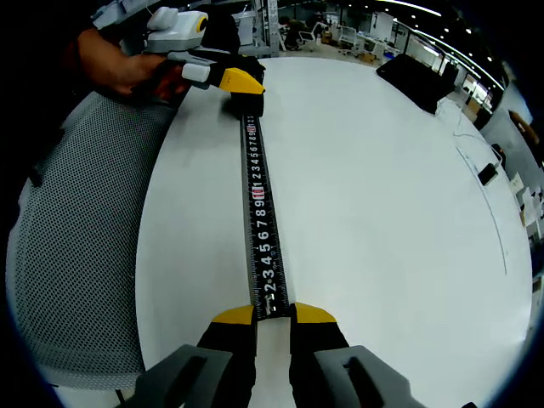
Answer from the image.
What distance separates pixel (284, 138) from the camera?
21 centimetres.
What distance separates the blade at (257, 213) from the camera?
15 centimetres.
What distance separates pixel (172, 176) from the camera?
19 centimetres.
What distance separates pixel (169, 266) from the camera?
14 centimetres.
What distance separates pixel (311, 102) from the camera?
25 centimetres.
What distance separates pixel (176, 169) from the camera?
20 centimetres.
